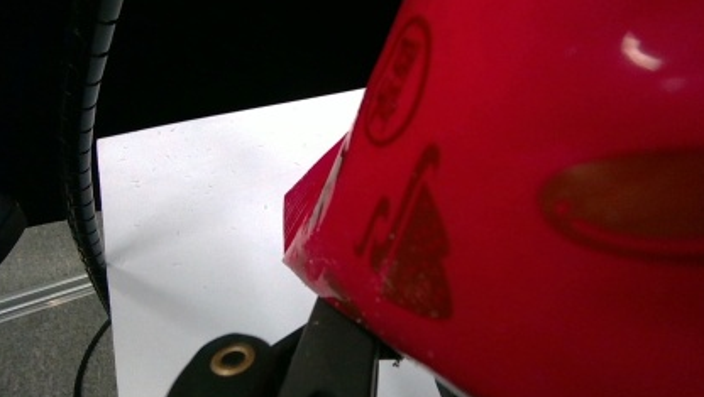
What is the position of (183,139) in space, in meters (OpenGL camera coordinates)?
(-0.159, 0.056, -0.346)

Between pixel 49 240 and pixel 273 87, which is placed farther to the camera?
pixel 49 240

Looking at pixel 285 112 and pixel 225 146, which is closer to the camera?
pixel 225 146

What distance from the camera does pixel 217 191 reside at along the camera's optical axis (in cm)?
28.4

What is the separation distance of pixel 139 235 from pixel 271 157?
123 millimetres

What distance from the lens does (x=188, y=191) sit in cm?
28.3

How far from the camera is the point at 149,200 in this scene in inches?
10.79

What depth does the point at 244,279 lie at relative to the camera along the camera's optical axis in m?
0.217

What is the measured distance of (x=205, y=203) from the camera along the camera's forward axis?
273mm

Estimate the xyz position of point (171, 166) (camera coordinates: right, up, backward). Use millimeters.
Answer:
(-152, 27, -310)

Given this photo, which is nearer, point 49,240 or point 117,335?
point 117,335

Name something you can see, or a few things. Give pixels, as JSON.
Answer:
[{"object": "red bag", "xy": [520, 208]}]

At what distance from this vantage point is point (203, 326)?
0.626 feet

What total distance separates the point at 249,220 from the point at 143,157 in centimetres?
13.6

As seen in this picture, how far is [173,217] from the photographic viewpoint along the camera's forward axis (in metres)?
0.259

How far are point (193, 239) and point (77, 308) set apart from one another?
3.427 feet

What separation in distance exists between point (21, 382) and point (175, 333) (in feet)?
3.317

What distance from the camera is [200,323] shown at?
0.630 feet
